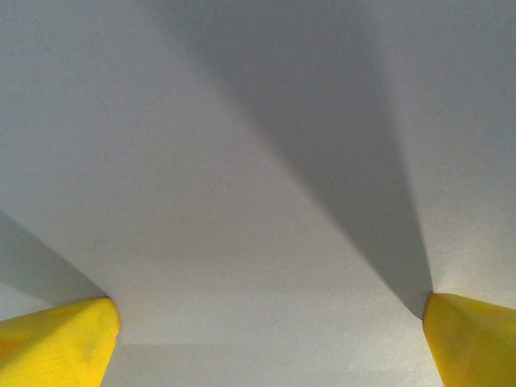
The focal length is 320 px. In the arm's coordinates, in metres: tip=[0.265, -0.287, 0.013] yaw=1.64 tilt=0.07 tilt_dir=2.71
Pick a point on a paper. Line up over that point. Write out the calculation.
Paper: pixel (242, 161)
Going straight down, the gripper lands at: (266, 313)
Gap right in the picture ~ -0.006 m
Gap up in the picture ~ 0.048 m
Picture right, in the arm's axes = (cos(yaw), sin(yaw)) = (cos(1.64), sin(1.64)) = (-0.069, 0.998)
Picture up, in the arm's axes = (-sin(yaw), cos(yaw)) = (-0.998, -0.069)
Move = gap right * picture right + gap up * picture up = -0.006 * (-0.069, 0.998) + 0.048 * (-0.998, -0.069) = (-0.047, -0.009) m
Target = tip + move = (0.265, -0.287) + (-0.047, -0.009) = (0.218, -0.296) m
Distance to move = sqrt((-0.047)**2 + (-0.009)**2) = 0.048 m
Lined up already (within 0.02 m)? 0.048 >= 0.02, so no
